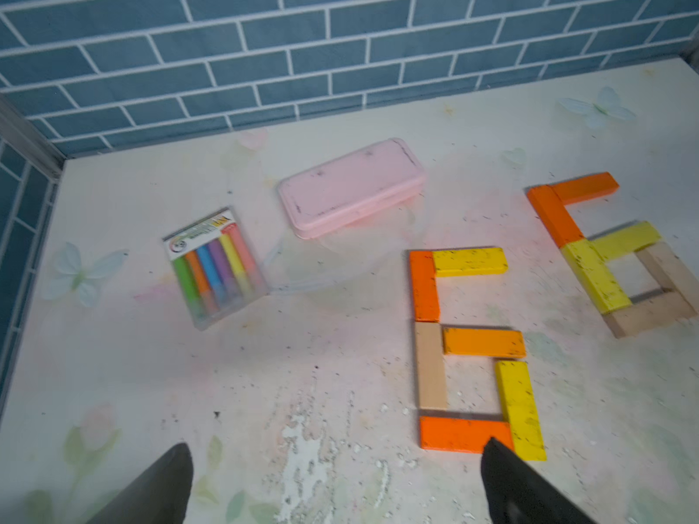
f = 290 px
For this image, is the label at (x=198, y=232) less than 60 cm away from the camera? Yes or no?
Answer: yes
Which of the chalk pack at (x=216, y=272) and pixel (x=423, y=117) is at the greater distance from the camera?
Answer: pixel (x=423, y=117)
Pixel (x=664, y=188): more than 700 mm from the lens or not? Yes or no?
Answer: no
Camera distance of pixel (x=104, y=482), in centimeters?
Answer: 27.5 cm
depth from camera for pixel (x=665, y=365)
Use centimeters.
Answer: 34.2 cm
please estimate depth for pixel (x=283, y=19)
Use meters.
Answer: 0.404 m
